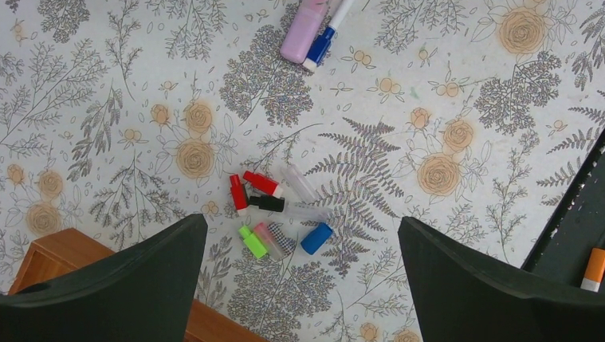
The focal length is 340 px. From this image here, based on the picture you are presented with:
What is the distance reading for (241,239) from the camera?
1.139 ft

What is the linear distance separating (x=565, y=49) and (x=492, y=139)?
0.328ft

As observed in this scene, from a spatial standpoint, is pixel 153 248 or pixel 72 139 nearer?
pixel 153 248

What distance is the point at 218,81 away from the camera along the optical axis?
333 mm

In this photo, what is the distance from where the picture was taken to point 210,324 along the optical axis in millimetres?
336

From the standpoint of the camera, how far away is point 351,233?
0.337m

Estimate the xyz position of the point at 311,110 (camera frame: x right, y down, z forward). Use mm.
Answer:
(8, -58, 328)

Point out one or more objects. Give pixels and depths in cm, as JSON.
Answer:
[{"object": "blue-capped pen", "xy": [328, 31], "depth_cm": 31.1}]

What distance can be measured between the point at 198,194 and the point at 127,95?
0.120 m

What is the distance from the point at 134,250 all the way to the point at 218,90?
0.840 feet

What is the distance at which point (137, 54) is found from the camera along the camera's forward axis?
1.108 feet

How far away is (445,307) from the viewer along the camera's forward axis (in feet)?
0.325

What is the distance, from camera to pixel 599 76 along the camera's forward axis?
302 mm

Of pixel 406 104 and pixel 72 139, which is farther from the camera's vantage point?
pixel 72 139

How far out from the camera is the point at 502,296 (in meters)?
0.070

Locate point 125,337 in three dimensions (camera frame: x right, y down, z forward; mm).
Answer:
(-44, 41, 83)

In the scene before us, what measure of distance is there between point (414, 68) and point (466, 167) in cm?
10.6

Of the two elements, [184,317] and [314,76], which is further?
[314,76]
